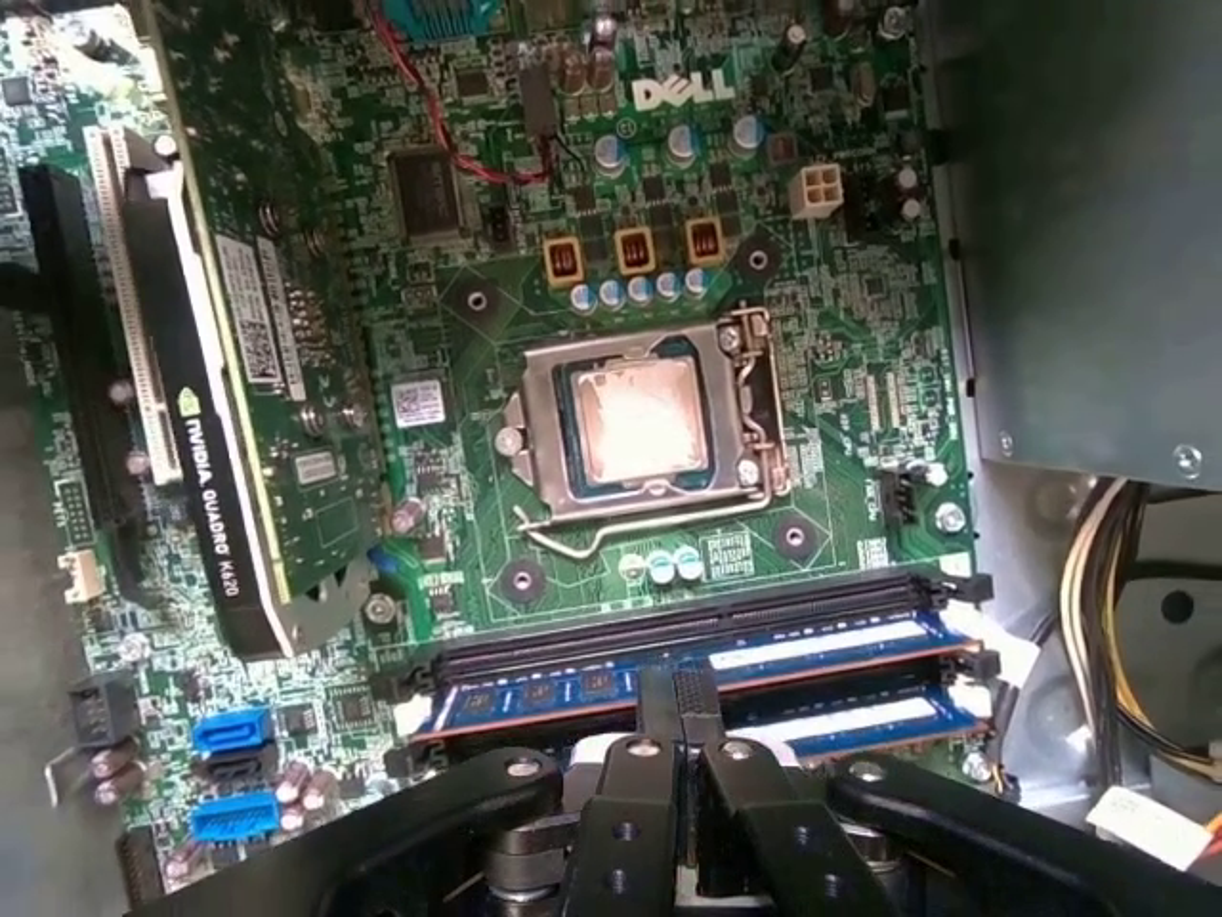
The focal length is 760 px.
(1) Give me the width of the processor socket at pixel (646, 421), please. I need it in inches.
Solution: Somewhere near 2.0 inches.
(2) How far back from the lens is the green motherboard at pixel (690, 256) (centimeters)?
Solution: Around 19.2 centimeters.
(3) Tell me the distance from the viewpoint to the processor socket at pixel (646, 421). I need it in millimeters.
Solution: Around 197 millimeters.
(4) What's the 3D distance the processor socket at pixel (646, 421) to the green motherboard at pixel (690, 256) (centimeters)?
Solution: Looks like 4.3 centimeters.
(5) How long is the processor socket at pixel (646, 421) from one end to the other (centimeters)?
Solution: It's 7.3 centimeters long.
